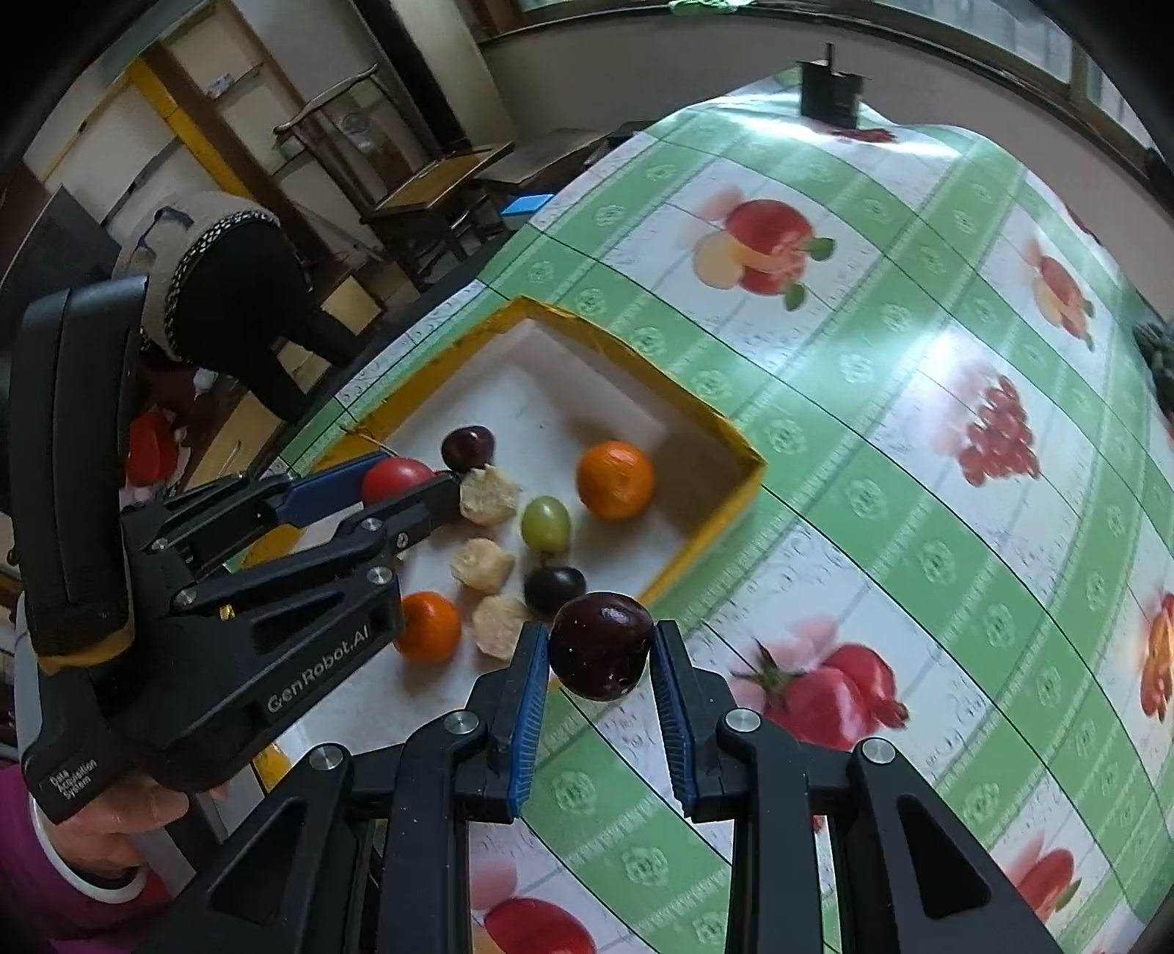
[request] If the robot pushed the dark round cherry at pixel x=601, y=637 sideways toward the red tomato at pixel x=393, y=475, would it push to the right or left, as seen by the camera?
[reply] left
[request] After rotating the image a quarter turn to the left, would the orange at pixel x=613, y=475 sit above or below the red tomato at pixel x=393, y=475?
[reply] above
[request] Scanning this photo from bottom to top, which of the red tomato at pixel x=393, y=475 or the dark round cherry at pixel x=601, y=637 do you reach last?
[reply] the red tomato
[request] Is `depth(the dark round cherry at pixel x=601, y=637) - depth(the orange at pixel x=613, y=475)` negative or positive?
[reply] negative
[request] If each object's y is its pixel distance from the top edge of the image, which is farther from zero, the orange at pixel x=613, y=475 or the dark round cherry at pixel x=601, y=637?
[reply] the dark round cherry
